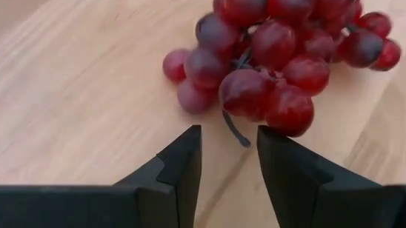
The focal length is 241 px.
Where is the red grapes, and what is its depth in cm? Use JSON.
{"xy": [286, 35], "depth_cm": 9.6}
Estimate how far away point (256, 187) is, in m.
0.120
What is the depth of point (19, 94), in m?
0.120
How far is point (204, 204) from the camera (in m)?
0.115
